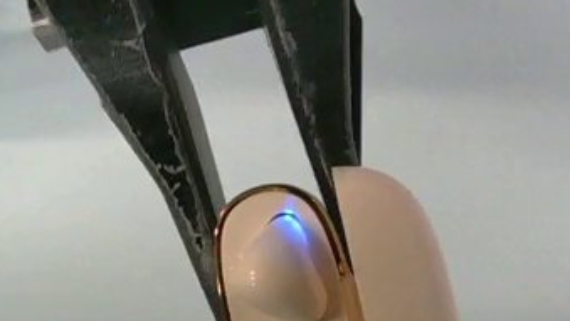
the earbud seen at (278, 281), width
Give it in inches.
0.7 in
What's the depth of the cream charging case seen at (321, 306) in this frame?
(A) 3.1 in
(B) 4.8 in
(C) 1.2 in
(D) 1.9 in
B
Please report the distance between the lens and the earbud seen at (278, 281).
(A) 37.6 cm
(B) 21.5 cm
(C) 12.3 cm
C
